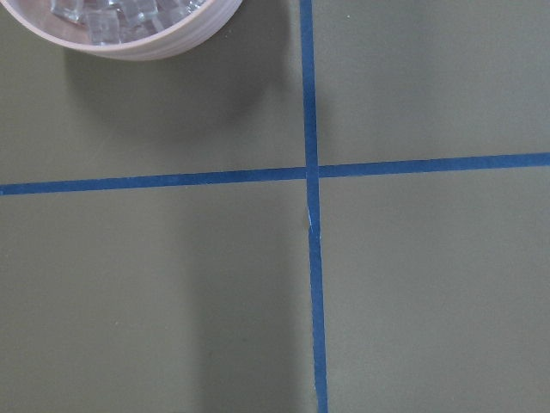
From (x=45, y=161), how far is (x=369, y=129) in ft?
0.948

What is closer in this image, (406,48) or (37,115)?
(406,48)

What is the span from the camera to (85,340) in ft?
1.174

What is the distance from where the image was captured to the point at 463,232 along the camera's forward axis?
1.029ft

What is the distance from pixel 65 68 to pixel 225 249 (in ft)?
0.719

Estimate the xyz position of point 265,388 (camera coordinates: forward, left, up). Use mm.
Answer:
(336, 9, -155)

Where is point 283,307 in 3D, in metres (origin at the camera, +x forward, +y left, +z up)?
(0.333, -0.006, -0.086)

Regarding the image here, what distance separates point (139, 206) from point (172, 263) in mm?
58

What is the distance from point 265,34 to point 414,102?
0.135 metres

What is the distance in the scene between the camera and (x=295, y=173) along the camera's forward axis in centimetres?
33.1

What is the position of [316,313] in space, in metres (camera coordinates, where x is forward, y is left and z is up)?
(0.329, -0.034, -0.090)

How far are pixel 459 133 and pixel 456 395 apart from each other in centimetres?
20.7

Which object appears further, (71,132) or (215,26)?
(71,132)

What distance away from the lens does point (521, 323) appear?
30.9cm

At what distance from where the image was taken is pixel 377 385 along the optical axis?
32.3 cm

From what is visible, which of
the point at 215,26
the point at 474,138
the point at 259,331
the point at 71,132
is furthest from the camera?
the point at 71,132

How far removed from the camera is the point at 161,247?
34.8cm

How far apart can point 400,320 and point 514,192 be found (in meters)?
0.134

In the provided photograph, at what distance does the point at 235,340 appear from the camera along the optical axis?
1.112ft

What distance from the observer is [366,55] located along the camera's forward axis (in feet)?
1.058

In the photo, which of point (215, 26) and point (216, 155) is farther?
point (216, 155)

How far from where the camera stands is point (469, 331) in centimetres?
31.4

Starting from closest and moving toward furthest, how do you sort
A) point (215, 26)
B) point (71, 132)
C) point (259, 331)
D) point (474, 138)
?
point (215, 26), point (474, 138), point (259, 331), point (71, 132)
